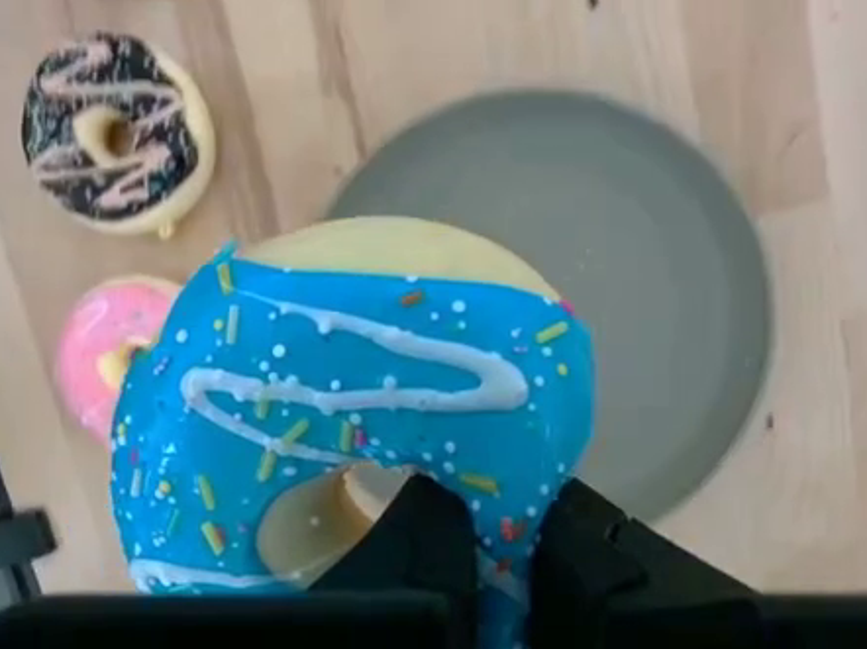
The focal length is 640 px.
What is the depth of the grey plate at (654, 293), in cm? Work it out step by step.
Physical size ≈ 18.3 cm
Opposite edges: (442, 111), (746, 422)
Size in the image = √((746 - 442)² + (422 - 111)²) = 435 px
Distance from the camera = focal length × physical size / size in the image = 640 × 18.3 / 435 = 26.9 cm
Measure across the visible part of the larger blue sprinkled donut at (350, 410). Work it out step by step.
Physical size ≈ 6.2 cm
Opposite edges: (116, 403), (551, 507)
Size in the image = √((551 - 116)² + (507 - 403)²) = 447 px
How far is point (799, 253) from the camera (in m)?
0.269
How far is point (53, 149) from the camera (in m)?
0.268
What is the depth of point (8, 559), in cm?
33.4
